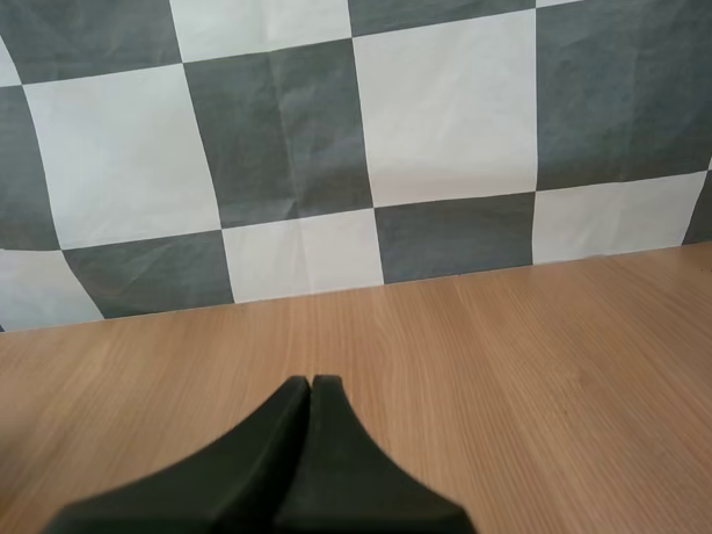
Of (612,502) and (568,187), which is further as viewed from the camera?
(568,187)

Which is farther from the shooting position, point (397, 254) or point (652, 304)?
point (397, 254)

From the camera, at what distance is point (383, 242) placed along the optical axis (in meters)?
0.458

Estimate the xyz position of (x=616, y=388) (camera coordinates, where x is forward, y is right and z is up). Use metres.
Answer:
(0.300, 0.177, -0.083)

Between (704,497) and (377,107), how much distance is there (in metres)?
0.360

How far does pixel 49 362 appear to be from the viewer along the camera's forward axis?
0.407 metres

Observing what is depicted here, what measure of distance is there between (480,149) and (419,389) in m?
0.230

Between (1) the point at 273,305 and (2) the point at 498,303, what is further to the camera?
(1) the point at 273,305

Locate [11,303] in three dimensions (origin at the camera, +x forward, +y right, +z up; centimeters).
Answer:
(49.6, -38.0, -4.0)

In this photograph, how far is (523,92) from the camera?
39.5 cm

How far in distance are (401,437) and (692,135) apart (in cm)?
37.4

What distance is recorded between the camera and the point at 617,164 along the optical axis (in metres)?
0.412

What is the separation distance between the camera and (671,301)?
376 millimetres

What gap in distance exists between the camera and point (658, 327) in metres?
0.349

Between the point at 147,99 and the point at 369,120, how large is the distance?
0.205 meters

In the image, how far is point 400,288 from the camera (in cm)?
44.6

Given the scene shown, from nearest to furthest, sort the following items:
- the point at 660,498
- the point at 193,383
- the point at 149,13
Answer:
the point at 660,498
the point at 193,383
the point at 149,13

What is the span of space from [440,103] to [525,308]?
198 mm

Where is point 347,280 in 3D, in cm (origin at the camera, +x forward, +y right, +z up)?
(46.5, -0.9, -1.4)

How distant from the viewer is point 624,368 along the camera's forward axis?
0.315 metres

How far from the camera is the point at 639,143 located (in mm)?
402

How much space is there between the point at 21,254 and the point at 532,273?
52.1 centimetres

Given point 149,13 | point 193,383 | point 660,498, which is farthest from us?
point 149,13
